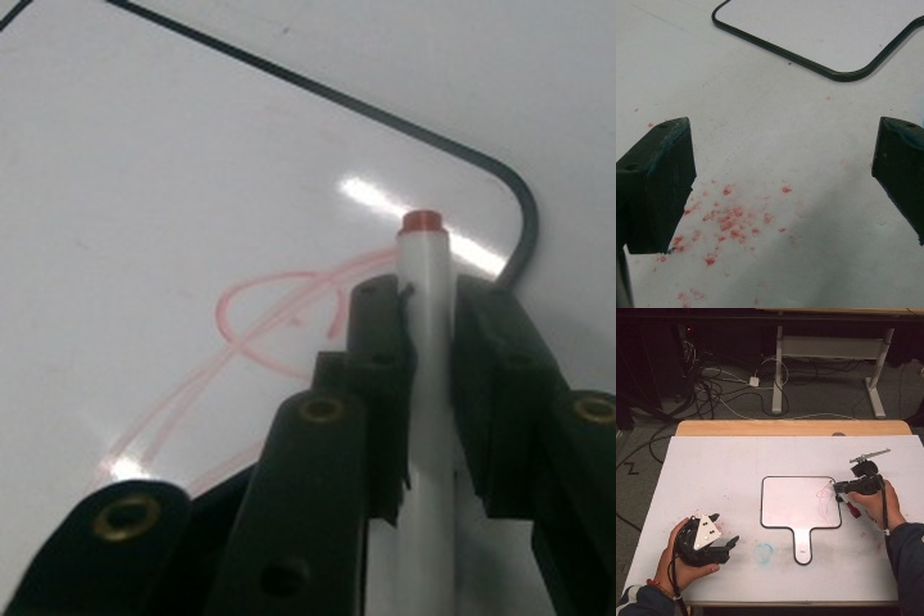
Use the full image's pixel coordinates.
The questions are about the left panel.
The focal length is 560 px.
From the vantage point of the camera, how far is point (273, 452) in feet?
0.210

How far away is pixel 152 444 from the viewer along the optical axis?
0.135 metres

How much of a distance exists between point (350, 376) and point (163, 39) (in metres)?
0.154

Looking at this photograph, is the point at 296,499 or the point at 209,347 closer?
the point at 296,499

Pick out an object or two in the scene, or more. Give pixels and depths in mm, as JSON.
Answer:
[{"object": "scribbled whiteboard", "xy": [70, 232], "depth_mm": 168}]

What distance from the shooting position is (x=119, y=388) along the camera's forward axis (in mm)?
144

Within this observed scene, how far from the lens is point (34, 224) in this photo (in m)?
0.174

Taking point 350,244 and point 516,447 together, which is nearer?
point 516,447

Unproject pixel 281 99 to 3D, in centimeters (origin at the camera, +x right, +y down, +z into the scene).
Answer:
(-0.7, -5.9, 16.1)

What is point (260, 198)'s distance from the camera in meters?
0.150

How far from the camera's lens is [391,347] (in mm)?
79

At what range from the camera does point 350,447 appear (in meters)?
0.064

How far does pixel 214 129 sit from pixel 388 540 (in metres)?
0.122

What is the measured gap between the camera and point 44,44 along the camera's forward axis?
20.4 centimetres

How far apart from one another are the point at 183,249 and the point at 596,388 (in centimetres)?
10.7

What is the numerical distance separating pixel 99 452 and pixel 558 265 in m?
0.116

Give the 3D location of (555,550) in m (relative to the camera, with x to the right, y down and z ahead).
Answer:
(0.030, 0.030, 0.065)

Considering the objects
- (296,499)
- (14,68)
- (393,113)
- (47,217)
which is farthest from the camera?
(14,68)
